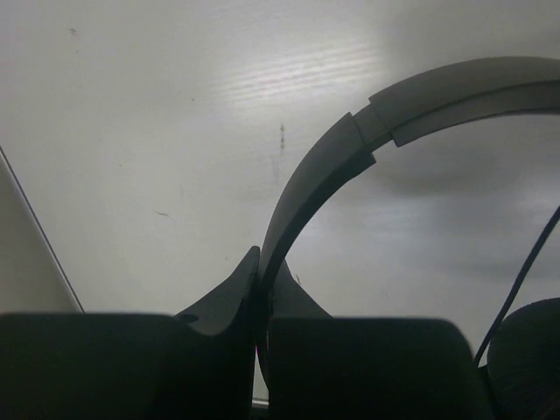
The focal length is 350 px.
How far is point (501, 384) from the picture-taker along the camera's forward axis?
5.46 inches

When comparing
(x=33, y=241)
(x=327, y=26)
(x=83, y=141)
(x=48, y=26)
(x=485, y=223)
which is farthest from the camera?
(x=33, y=241)

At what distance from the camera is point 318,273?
308 mm

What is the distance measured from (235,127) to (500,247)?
0.721 ft

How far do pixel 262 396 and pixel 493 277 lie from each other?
0.257 m

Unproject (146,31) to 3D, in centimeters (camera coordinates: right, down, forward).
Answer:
(-10.4, -14.2, 26.5)

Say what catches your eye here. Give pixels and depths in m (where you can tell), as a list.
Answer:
- cord (521, 278)
- thin headband (331, 166): 0.077 m

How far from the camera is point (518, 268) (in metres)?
0.251

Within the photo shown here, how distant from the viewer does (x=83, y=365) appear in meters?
0.031

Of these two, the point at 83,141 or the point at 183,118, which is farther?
the point at 83,141

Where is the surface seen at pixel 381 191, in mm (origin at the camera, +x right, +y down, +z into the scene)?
(77, -17, 260)

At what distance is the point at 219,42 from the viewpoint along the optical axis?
0.826ft

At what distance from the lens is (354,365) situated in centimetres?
3.1

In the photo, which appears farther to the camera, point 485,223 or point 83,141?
point 83,141

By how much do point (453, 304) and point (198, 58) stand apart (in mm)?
282

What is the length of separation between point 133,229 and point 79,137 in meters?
0.103

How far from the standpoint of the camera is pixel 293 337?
0.106ft

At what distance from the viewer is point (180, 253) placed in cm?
34.9
